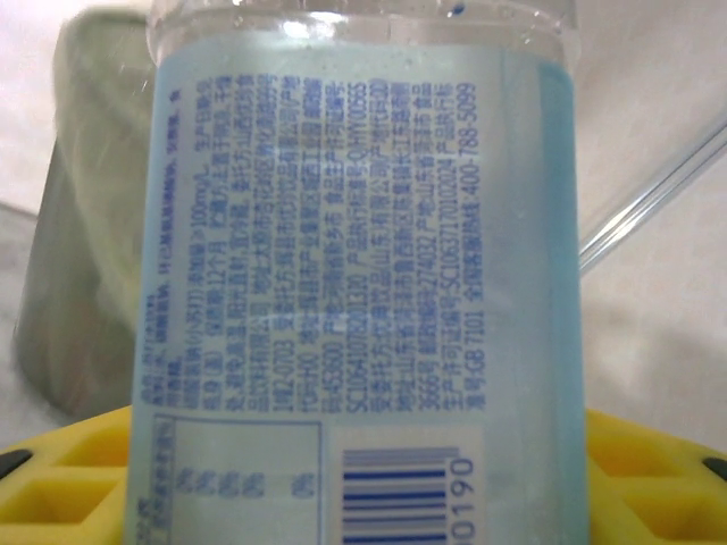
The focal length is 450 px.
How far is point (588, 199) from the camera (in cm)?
68.0
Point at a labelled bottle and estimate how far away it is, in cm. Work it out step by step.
Location: (364, 227)
Edge pixels: (142, 272), (578, 272)
Apparent size = 578 - 142 = 436 px
True size ≈ 5.8 cm
Distance from the camera = focal length * true size / apparent size = 450 * 5.8 / 436 = 6.0 cm
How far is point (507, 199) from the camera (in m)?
0.058
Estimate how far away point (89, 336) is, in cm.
30.9
